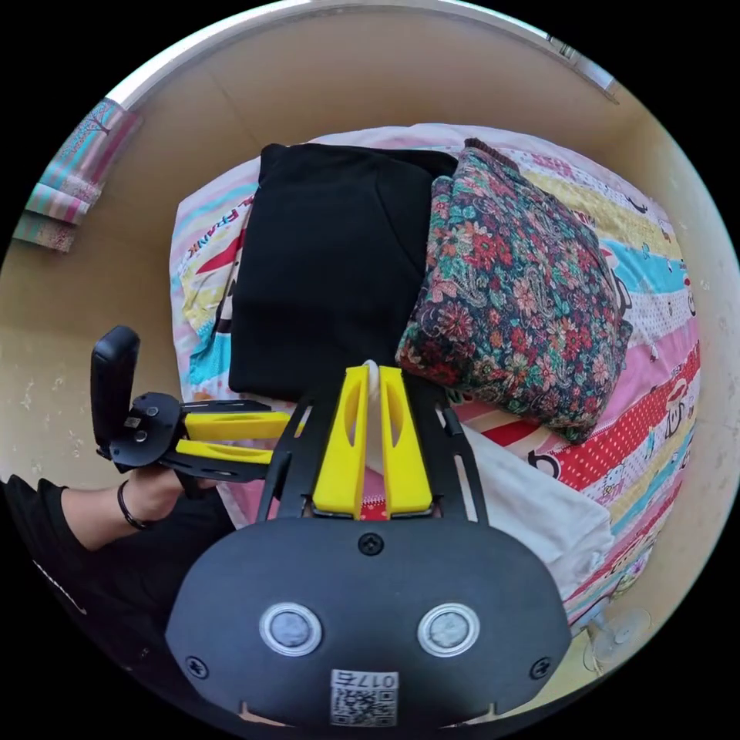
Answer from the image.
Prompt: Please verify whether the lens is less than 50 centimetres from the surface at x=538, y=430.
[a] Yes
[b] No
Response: a

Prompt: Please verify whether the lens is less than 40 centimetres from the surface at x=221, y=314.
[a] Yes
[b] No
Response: a

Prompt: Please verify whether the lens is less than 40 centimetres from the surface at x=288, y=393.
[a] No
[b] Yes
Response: b

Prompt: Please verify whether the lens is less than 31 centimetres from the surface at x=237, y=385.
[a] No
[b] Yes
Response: b

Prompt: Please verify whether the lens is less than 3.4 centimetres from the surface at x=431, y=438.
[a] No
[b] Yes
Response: a

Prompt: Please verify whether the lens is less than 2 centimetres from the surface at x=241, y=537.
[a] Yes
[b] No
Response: b

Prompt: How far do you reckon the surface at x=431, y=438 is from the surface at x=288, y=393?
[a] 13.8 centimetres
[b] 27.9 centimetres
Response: a

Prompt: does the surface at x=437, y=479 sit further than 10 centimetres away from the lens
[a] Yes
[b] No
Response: b

